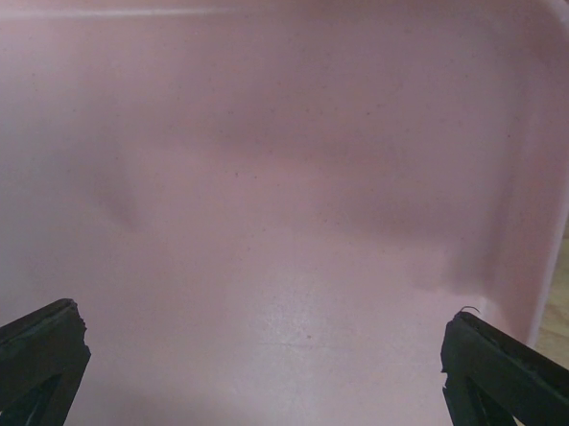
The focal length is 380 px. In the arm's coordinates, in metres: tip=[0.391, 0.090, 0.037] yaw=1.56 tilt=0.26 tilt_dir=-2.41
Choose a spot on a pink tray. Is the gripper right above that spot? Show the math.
Pink tray: pixel (272, 169)
Where the gripper would land: (280, 284)
Error right in the image ≈ -0.003 m
Error up in the image ≈ 0.037 m
Image right, in the arm's axes = (cos(yaw), sin(yaw)) = (cos(1.56), sin(1.56)) = (0.011, 1.000)
Image up, in the arm's axes = (-sin(yaw), cos(yaw)) = (-1.000, 0.011)
Move = error right × image right + error up × image up = -0.003 × (0.011, 1.000) + 0.037 × (-1.000, 0.011) = (-0.037, -0.003) m
New position = tip + move = (0.391, 0.090) + (-0.037, -0.003) = (0.354, 0.087) m
Distance to move = √((-0.037)² + (-0.003)²) = 0.037 m
Lined up (within 0.02 m)? 0.037 ≥ 0.02, so no
